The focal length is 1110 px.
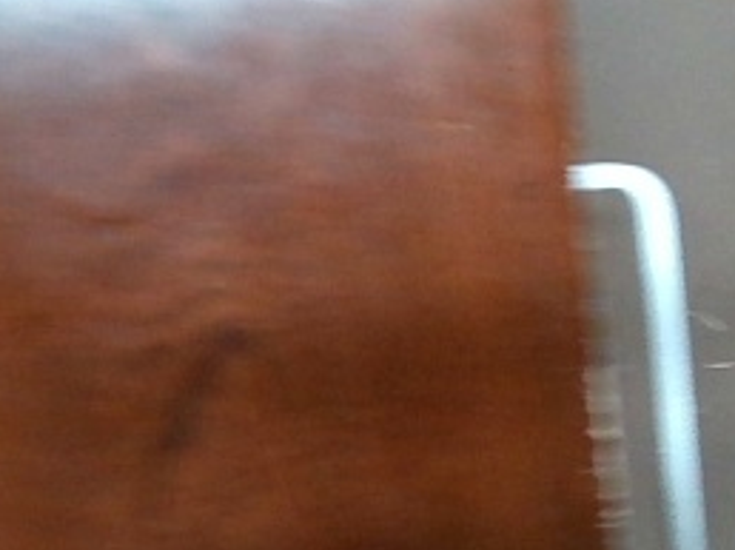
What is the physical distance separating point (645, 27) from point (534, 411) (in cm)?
25.0

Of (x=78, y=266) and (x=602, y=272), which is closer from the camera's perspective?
(x=78, y=266)

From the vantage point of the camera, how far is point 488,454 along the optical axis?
0.31 meters

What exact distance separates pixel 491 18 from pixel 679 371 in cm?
27.7

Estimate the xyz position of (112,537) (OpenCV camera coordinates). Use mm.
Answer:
(-74, 76, 311)

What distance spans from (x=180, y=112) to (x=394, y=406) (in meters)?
0.10

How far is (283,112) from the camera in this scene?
0.966ft

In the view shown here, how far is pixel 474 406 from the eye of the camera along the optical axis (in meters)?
0.31

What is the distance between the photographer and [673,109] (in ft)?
1.65

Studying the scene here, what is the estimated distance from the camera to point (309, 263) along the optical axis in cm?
30.0

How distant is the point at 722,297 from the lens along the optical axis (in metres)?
0.52

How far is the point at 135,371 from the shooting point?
30.3 cm

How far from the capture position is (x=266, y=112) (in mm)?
294

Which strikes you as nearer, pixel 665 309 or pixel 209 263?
pixel 209 263

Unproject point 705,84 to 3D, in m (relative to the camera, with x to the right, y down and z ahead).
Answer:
(0.148, -0.083, 0.502)

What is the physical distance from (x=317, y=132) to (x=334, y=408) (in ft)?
0.25

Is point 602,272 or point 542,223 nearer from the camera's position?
point 542,223

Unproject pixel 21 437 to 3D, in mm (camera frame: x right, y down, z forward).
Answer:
(-98, 46, 305)

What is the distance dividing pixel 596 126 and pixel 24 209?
0.29m

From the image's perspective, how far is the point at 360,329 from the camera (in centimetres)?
30.4
